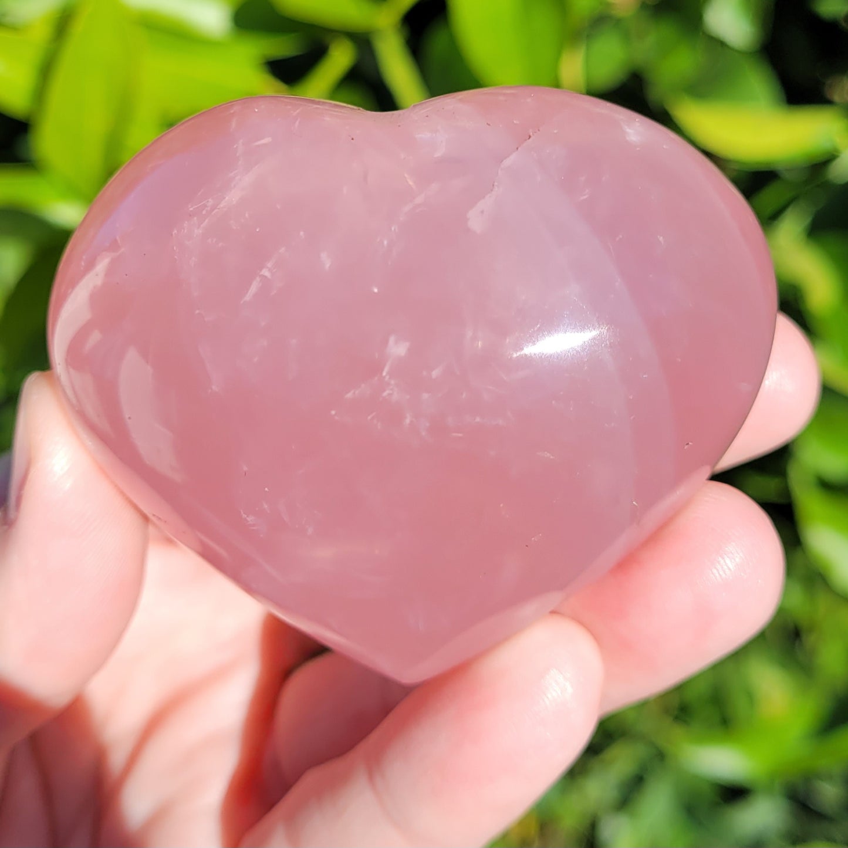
Q1. Compute the depth of the rose quartz heart at [415, 352] in camera coordinates. (Unit: millimetres)
A1. 131

Q2. Compute the depth of the spot at pixel [156, 338] in camera coordinates. (Unit: millimetres)
A2. 134

Q3. Compute the depth of the spot at pixel [297, 240] in camera coordinates. (Unit: millimetres)
A3. 133

Q4. Compute the depth of the spot at pixel [229, 20] in camera coordinates. (Unit: millimetres)
A4. 173

Q5. Compute the depth of the spot at pixel [673, 63] in camera coordinates. (Unit: millimetres)
A5. 170

Q6. Checking: how far is the rose quartz heart at [415, 352] from the spot at pixel [297, 240] (millimetres)?
A6. 17

Q7. If you stretched a string from the spot at pixel [229, 20] straight to the spot at pixel [156, 338], how long would it be (millimetres)?
A7. 59

